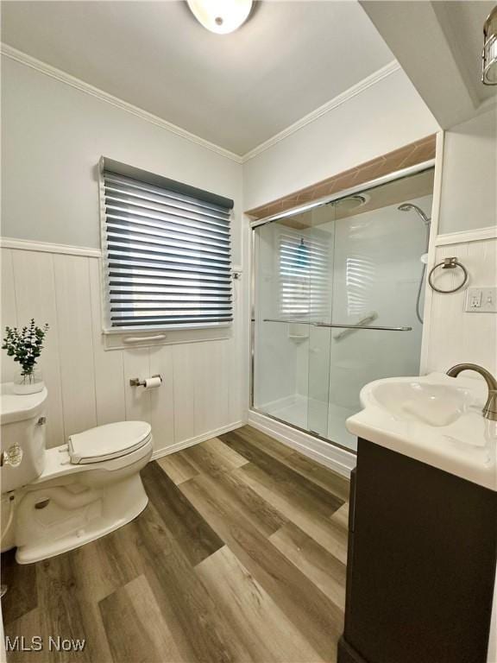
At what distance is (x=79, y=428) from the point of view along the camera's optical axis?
5.32 ft

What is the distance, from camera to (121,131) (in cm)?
166

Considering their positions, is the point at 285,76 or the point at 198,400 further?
the point at 198,400

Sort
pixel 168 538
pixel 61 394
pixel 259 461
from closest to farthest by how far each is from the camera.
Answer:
pixel 168 538 → pixel 61 394 → pixel 259 461

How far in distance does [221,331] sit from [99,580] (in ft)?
5.33

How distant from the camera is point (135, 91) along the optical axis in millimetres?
1567

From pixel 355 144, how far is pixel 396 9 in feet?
3.04

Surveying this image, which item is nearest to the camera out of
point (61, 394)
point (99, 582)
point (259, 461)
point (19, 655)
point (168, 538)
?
point (19, 655)

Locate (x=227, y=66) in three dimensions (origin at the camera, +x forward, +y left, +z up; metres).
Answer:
(1.39, 0.11, 1.41)

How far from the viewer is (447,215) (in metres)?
1.27

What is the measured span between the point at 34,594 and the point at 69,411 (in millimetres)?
809

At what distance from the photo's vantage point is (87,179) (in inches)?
61.3

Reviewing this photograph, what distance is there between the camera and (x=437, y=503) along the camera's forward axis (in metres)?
0.60

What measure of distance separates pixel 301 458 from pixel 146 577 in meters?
1.22

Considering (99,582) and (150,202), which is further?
(150,202)

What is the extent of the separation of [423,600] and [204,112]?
249 centimetres

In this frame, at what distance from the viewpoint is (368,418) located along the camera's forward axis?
71cm

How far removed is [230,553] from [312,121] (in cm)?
254

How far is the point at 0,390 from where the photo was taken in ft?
4.09

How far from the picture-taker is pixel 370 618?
2.46ft

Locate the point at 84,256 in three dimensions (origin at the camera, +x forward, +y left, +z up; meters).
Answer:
(1.58, 0.99, 0.45)

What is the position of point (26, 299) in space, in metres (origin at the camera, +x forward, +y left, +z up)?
(1.40, 1.20, 0.17)

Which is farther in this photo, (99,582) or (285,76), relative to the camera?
(285,76)
